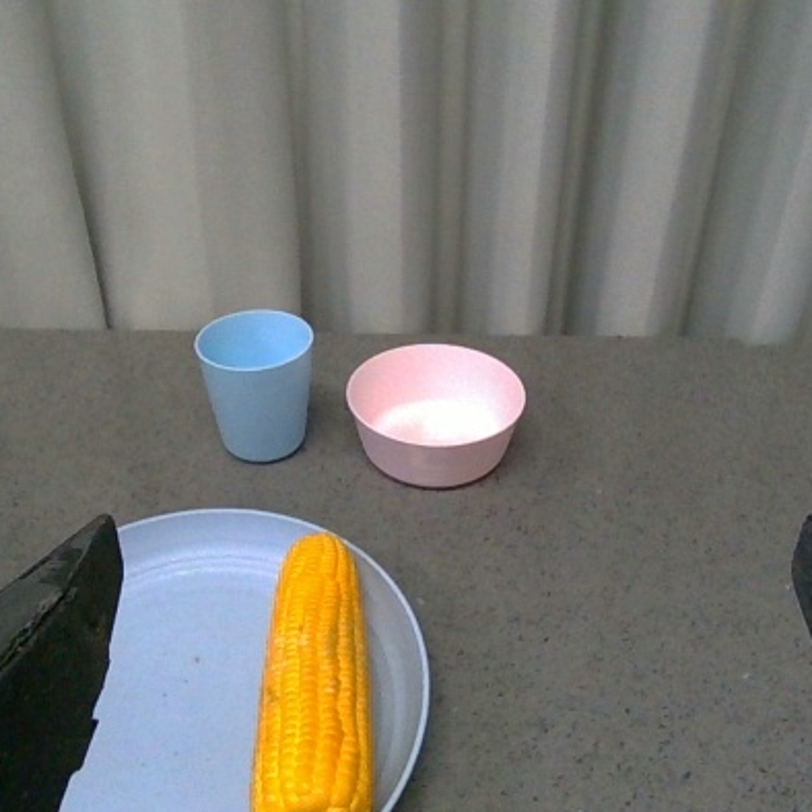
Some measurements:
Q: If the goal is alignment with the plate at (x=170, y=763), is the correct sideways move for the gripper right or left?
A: left
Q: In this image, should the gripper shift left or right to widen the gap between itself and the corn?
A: right
